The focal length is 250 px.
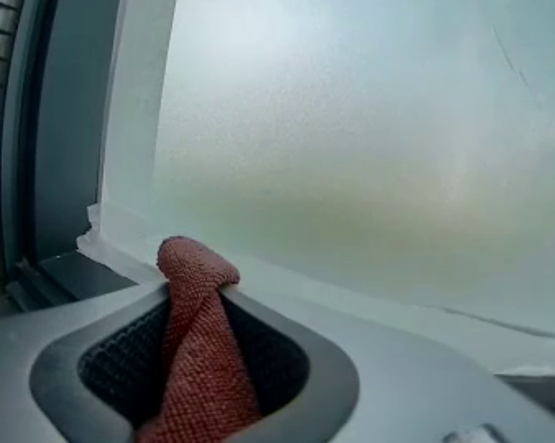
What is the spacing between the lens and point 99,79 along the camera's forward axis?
11.5cm

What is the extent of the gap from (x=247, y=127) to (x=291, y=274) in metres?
0.08

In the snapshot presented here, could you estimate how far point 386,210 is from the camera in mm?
118

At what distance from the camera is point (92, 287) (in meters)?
0.12

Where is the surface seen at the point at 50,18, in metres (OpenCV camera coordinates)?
(-0.117, -0.107, 0.067)

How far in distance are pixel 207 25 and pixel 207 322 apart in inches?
5.78

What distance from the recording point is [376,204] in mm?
118

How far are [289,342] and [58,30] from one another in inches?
7.23

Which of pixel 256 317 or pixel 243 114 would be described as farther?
pixel 243 114

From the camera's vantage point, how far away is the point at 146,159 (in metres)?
0.14

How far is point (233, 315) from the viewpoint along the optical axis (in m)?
0.09

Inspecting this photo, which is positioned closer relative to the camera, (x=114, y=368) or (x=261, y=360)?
(x=114, y=368)

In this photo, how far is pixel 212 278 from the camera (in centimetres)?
9.8

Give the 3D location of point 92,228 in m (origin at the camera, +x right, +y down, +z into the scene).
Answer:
(-0.132, 0.011, 0.151)

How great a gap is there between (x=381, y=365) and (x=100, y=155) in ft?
0.77

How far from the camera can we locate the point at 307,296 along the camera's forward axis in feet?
0.45

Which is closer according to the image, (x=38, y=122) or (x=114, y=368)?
(x=114, y=368)

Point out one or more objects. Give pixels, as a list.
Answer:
- cloth (178,435)
